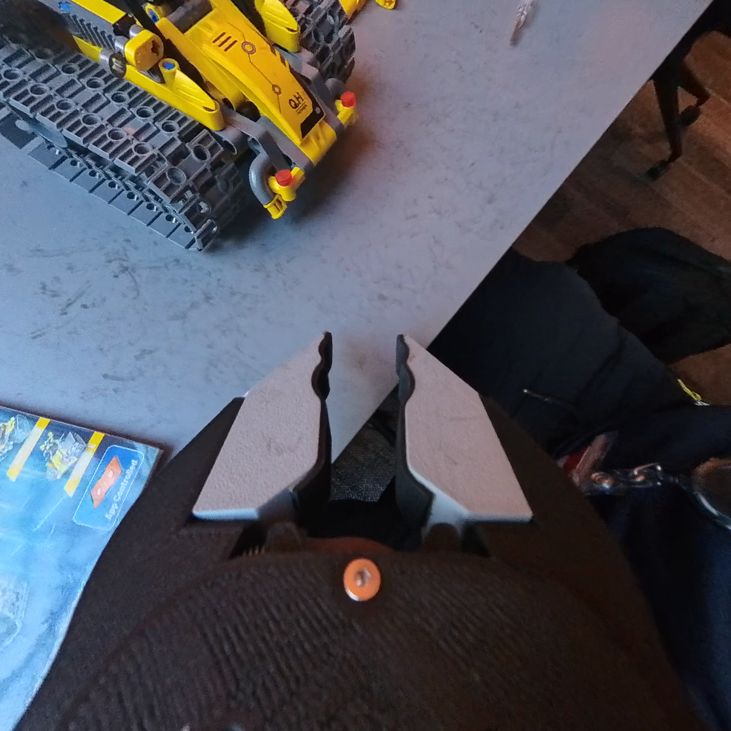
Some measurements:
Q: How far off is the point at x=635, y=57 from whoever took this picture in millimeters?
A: approximately 267 millimeters
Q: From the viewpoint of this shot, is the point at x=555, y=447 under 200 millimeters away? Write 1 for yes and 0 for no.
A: 0
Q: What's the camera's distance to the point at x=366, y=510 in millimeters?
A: approximately 233 millimeters
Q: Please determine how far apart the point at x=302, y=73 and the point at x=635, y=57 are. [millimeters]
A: approximately 315 millimeters
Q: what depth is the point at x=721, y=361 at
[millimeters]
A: approximately 1009 millimeters
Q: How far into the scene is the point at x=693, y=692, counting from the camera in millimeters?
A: approximately 145 millimeters
